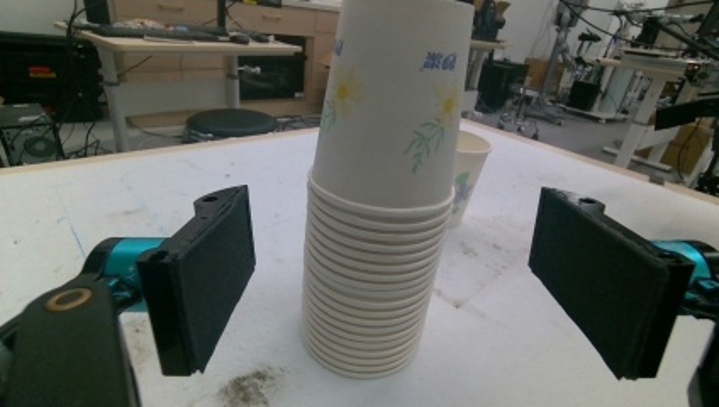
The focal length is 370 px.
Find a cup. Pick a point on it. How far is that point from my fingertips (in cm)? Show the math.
Where the fingertips would meet: at (390, 227), depth ≈ 11.4 cm
Cup: at (470, 156), depth ≈ 30.7 cm
Forward = object depth - fingertip depth = 30.7 - 11.4 = 19.3 cm
Right of the fingertips ≈ 8.3 cm
Down from the fingertips ≈ -4.6 cm
Straight-line distance = sqrt(forward^2 + right^2 + down^2) = sqrt(19.3^2 + 8.3^2 + (-4.6)^2) = 21.5 cm
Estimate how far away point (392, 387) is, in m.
0.19
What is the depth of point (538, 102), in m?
4.24
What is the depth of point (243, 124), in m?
1.27
